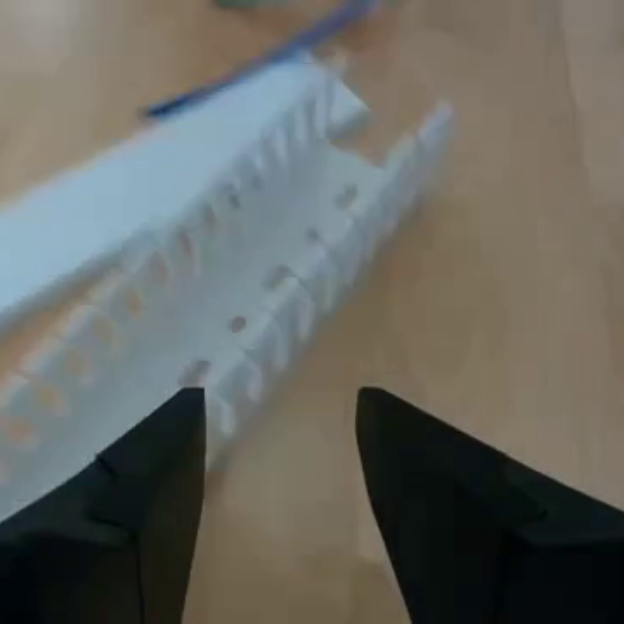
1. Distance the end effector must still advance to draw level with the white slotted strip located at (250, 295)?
Approx. 0.110 m.
